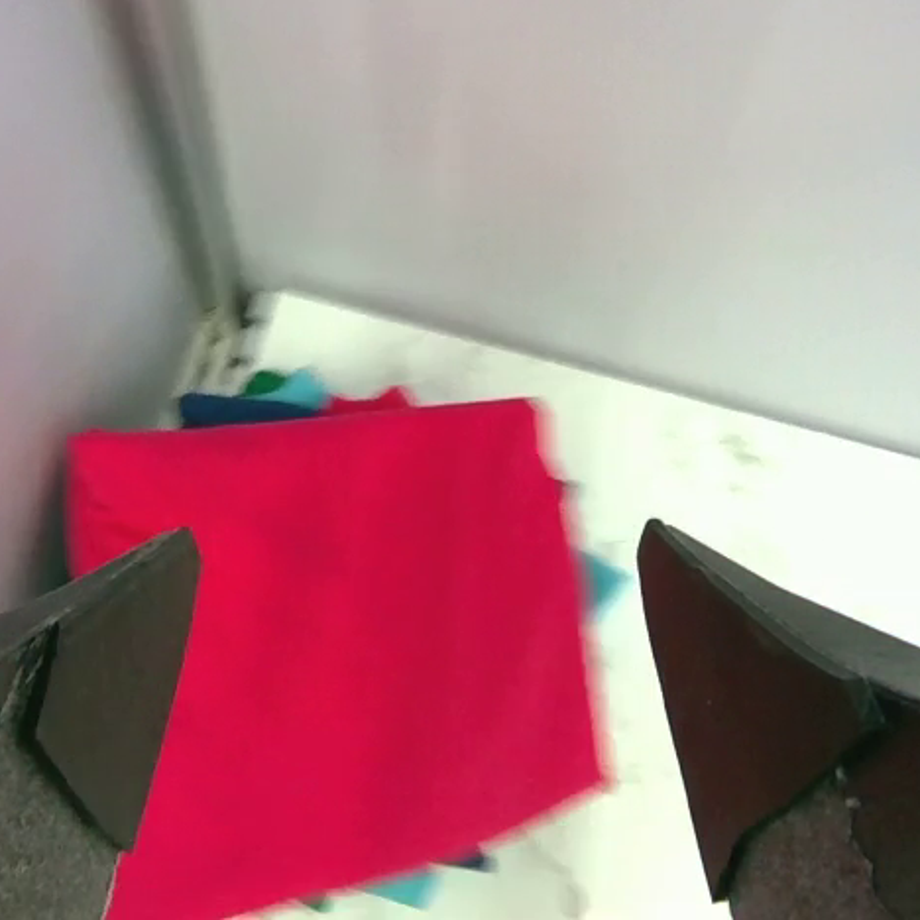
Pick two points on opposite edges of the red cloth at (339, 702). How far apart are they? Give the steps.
Actual span ~ 20.2 cm
Edge pixels: (310, 422), (359, 883)
Span in pixels = sqrt((359 - 310)**2 + (883 - 422)**2) = 464 px
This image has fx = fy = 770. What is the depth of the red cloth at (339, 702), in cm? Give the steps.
Depth = focal length * actual span / span in pixels = 770 * 20.2 / 464 = 33.5 cm
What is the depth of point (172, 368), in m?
0.486
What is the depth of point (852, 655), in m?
0.084
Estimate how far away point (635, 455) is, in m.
0.492
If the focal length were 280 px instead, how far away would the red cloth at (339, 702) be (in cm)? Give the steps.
Depth = focal length * actual span / span in pixels = 280 * 20.2 / 464 = 12.2 cm
